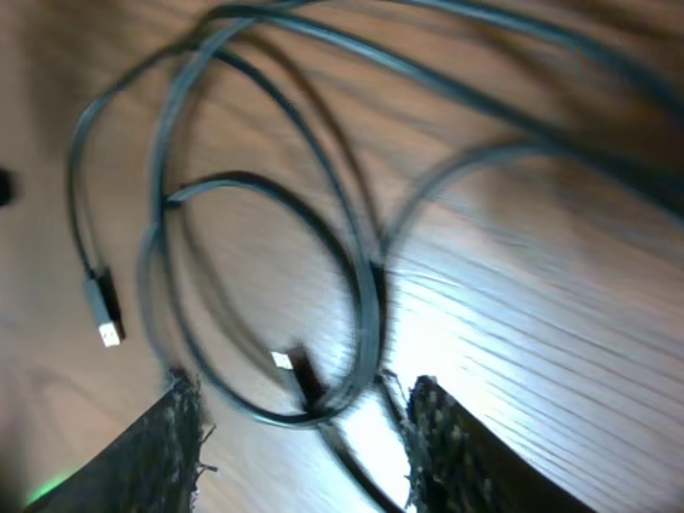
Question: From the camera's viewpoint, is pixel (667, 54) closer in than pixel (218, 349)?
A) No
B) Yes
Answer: B

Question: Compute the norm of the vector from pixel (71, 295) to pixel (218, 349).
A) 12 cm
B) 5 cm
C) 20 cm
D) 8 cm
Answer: A

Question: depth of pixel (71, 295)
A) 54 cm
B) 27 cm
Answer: B

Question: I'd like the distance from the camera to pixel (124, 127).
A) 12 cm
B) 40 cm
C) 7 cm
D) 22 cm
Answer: D

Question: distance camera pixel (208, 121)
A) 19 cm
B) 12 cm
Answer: A

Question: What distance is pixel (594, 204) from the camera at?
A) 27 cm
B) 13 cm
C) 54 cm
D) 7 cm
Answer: B

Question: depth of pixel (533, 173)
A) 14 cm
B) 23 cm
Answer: A

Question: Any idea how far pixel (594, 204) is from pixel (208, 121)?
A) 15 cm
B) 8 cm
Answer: A

